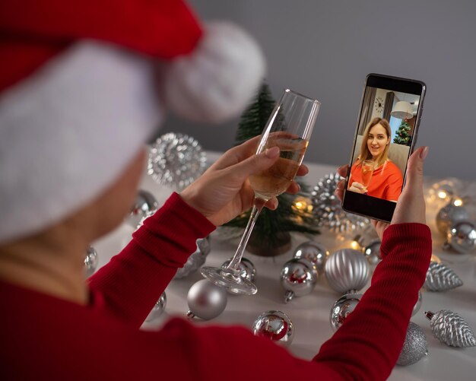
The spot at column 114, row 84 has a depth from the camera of 63.4 centimetres.
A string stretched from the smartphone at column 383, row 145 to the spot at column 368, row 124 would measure 3.0 centimetres.
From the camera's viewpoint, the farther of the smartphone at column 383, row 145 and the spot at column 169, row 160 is the spot at column 169, row 160.
